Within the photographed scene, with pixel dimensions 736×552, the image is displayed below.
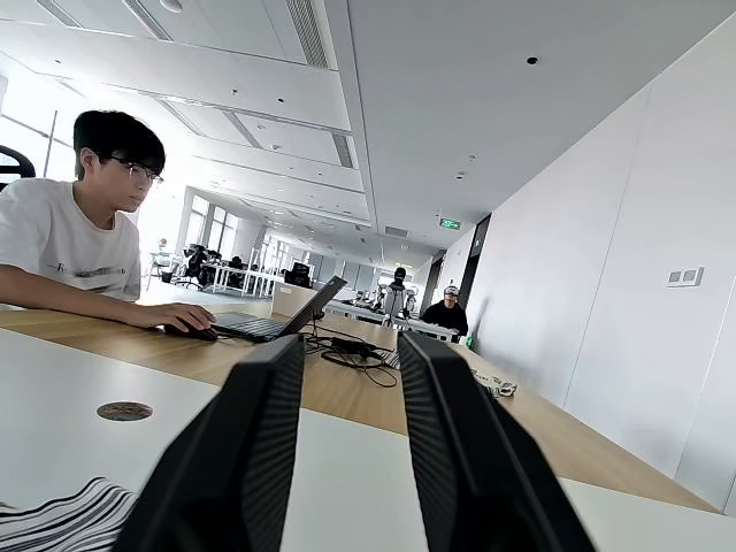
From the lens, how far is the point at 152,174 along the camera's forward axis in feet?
2.758

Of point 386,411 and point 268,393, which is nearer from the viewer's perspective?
point 268,393

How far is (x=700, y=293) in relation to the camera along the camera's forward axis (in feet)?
3.856

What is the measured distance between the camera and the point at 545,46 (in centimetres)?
175.5

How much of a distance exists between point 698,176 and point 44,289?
2.032m

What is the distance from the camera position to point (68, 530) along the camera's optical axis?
172 millimetres

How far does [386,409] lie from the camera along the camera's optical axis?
0.515m

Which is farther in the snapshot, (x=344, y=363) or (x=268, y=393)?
(x=344, y=363)

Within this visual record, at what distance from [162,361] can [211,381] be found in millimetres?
95

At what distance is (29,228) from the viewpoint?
734 millimetres

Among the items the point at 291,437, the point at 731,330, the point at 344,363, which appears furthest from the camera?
the point at 731,330

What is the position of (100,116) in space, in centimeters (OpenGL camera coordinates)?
(-59.7, 41.7, -78.5)

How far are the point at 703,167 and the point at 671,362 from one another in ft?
2.467

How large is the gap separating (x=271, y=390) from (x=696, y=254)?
168.1 cm

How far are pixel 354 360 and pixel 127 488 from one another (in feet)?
1.947

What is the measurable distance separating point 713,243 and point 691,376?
46.3 cm

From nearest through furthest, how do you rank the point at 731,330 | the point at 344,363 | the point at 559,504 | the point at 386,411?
the point at 559,504 < the point at 386,411 < the point at 344,363 < the point at 731,330

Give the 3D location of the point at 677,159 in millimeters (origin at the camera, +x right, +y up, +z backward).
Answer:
(1296, 587, -1433)

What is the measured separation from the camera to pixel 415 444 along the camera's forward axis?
80mm

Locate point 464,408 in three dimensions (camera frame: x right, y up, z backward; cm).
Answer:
(1.8, -2.0, -6.4)

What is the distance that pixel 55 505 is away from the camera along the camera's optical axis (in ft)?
0.608

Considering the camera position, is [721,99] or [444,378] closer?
[444,378]

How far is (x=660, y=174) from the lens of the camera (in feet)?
4.966
